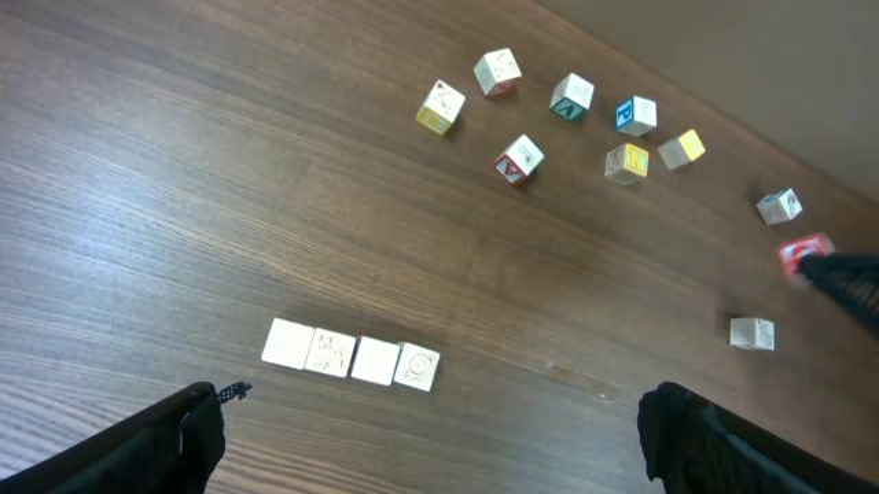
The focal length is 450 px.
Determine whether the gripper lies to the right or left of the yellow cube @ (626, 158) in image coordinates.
left
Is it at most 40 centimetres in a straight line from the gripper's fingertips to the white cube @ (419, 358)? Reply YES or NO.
YES
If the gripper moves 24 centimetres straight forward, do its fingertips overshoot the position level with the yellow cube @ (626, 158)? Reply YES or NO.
NO
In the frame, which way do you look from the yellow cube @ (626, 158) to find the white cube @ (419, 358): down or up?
down
